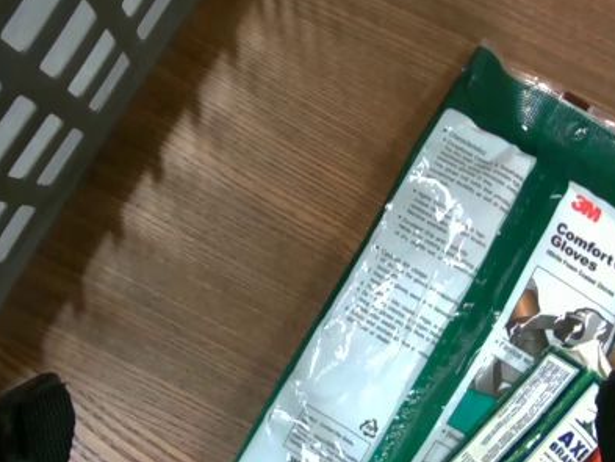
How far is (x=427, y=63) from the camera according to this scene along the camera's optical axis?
26.6 cm

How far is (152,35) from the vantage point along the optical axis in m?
0.23

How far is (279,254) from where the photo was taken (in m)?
0.26

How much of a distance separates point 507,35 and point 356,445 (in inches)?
8.80

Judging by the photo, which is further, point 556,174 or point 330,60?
point 330,60

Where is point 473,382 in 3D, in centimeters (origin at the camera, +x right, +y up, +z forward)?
(7.6, -6.9, 22.8)

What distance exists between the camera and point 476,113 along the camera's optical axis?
0.25 metres

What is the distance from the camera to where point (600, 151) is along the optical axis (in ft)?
0.84

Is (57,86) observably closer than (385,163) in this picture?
Yes

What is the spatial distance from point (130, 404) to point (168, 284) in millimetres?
62

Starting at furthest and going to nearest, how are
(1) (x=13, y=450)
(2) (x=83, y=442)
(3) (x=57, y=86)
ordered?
(2) (x=83, y=442) → (3) (x=57, y=86) → (1) (x=13, y=450)

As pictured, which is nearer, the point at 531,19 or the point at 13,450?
the point at 13,450

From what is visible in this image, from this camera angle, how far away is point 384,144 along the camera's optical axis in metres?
0.26

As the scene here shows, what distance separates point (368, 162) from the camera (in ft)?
0.86

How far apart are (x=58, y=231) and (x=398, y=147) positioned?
0.18 metres

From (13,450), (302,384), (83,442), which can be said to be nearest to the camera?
(13,450)

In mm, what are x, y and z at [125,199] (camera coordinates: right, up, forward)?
(-93, 16, 266)

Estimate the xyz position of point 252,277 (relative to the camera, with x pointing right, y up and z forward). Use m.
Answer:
(-0.027, -0.024, 0.260)

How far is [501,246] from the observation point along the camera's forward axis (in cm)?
23.6

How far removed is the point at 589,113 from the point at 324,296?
17.0 cm

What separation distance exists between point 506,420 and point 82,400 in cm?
20.3

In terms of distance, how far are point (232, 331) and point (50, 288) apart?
0.09 m

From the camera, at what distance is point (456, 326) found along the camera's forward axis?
23.2cm
